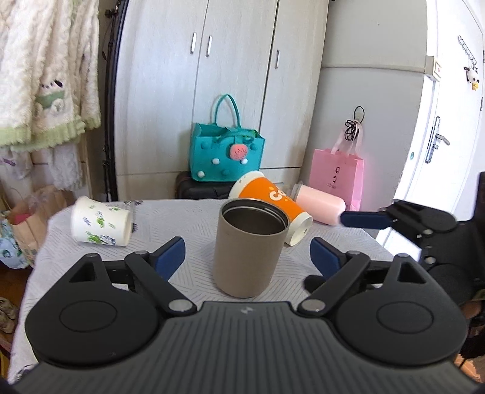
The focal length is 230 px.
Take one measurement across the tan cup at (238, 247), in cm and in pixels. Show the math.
Physical size ≈ 7.0 cm
Edge pixels: (215, 245), (280, 253)
Apparent size = √((280 − 215)² + (253 − 245)²) = 65 px
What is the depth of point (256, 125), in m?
1.12
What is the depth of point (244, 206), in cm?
26.5
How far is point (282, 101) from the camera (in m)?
1.13
